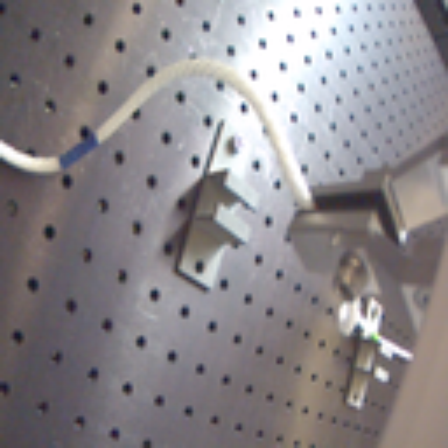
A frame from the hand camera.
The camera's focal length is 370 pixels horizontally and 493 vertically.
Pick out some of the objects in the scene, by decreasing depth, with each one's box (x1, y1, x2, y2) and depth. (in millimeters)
gray metal bracket: [346, 340, 378, 410]; 364 mm
gray metal bracket: [178, 122, 259, 290]; 238 mm

